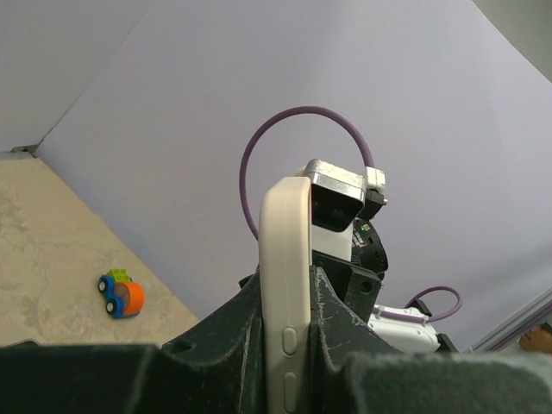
**Where along the depth axis is the spot at pixel <485, 127>, counting from the camera? Report lengths in centimeters.**
72.5 cm

**Camera distance of the spot at pixel <148, 84>? Report lengths in centimeters.**
85.9 cm

**How far apart are the spot at pixel <548, 161> and the spot at pixel <539, 186> in real space, point to point? Report lengths in centimeters.**
5.4 cm

**What is the distance between the spot at pixel <456, 113> and the spot at pixel <148, 84>, measured point to point? Report lengths in centimeters.**
67.3 cm

**How far is the spot at pixel <539, 186> from where the picture was taken? Report lengths in centimeters.**
71.3 cm

